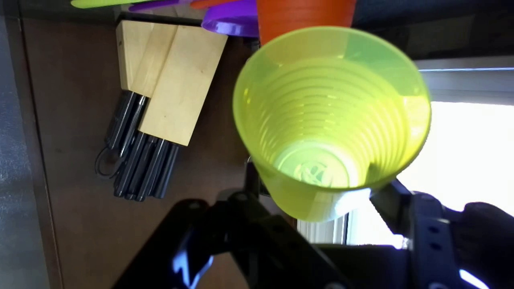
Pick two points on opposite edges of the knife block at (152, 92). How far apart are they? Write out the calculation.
True size ≈ 19.4 cm
Edge pixels: (141, 130), (174, 25)
Size in pixels = √((174 - 141)² + (130 - 25)²) = 110 px
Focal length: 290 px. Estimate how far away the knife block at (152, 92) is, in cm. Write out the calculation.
Distance = focal length × true size / size in pixels = 290 × 19.4 / 110 = 51.1 cm
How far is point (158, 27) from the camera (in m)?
0.503
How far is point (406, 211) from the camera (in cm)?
11.6
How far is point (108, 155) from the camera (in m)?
0.579
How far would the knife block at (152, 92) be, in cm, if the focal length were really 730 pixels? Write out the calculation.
Distance = focal length × true size / size in pixels = 730 × 19.4 / 110 = 128.7 cm
